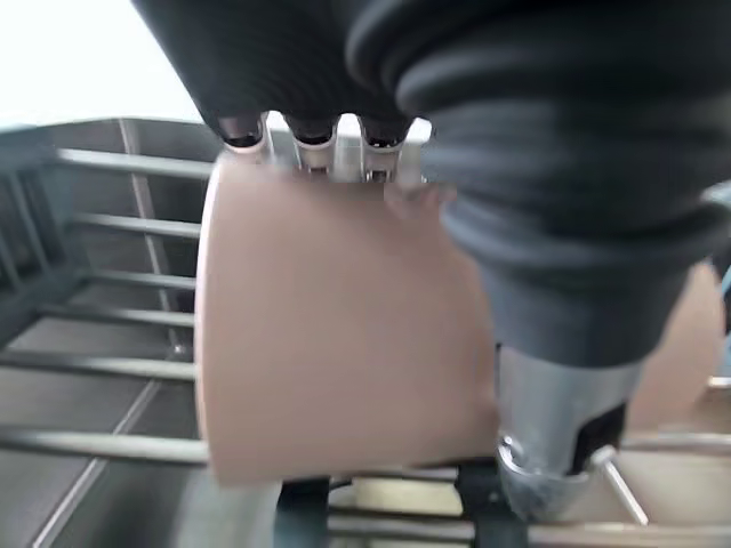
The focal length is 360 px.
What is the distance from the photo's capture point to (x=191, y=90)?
7.9cm

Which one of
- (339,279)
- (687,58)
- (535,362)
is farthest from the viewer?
(339,279)

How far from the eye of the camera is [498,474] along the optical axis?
0.09 m

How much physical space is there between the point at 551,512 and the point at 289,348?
0.224 ft

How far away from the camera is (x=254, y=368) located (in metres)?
0.07

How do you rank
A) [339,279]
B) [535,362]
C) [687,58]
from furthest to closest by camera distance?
[339,279]
[535,362]
[687,58]

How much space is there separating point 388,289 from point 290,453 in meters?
0.04

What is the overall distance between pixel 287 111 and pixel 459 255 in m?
0.05

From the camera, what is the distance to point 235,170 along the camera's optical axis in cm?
9.1

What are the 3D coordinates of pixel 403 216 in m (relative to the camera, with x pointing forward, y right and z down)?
(0.087, 0.008, -0.019)

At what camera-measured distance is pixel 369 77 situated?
6.2 centimetres

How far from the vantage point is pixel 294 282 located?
0.262ft

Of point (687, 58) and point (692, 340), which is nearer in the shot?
point (687, 58)

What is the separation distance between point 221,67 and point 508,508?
0.12 meters

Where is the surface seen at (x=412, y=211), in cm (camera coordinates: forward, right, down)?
(8.8, 1.0, -2.1)

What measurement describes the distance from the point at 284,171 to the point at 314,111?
0.02 m

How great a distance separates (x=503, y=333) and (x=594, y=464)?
0.04 metres

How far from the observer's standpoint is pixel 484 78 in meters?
0.05

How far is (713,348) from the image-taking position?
85 millimetres

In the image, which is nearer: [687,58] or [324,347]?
[687,58]

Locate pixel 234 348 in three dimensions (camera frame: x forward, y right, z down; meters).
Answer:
(0.071, -0.027, 0.011)

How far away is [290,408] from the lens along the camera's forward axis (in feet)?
0.23
